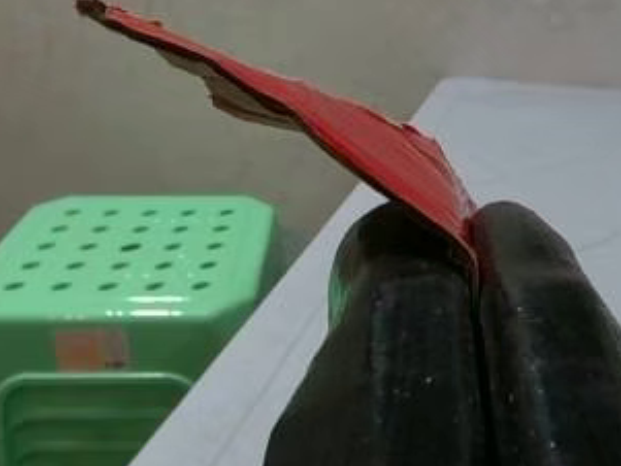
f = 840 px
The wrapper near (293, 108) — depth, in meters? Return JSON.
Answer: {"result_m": 0.080}
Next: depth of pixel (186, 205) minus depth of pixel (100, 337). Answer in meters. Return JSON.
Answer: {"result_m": 0.169}
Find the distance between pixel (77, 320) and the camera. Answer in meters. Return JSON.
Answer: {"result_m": 0.688}
